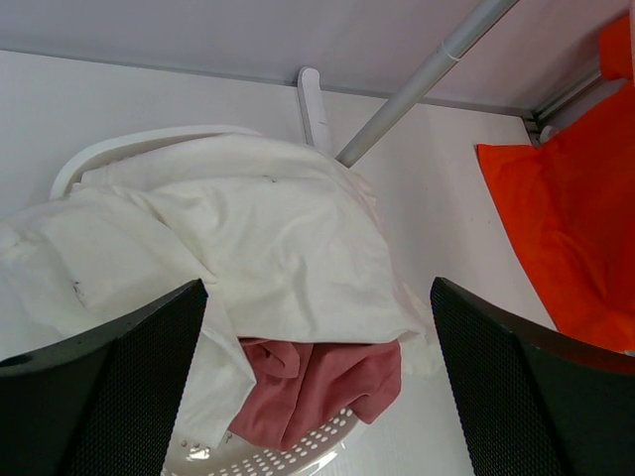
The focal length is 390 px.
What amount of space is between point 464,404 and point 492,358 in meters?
0.03

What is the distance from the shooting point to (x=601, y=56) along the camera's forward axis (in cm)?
64.0

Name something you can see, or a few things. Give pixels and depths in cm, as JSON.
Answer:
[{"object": "basket", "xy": [288, 455], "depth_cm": 35.6}]

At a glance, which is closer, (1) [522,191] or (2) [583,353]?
(2) [583,353]

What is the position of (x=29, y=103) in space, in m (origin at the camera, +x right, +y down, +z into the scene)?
(-0.338, -0.159, 0.445)

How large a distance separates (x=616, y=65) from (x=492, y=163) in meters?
0.24

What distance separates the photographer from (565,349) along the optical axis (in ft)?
0.26

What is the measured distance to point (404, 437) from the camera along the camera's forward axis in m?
0.46

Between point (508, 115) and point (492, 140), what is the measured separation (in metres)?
0.10

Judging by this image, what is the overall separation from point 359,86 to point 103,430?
2.137ft

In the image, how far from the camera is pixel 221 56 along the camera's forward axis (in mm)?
539

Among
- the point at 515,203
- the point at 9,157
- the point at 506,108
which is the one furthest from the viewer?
the point at 506,108

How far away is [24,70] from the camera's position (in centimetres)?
45.7

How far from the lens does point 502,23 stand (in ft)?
1.90

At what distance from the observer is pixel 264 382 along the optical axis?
36.2 centimetres

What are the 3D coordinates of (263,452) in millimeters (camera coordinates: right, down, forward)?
(-57, 208, 379)

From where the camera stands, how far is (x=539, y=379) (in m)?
0.08

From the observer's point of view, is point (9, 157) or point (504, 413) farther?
point (9, 157)
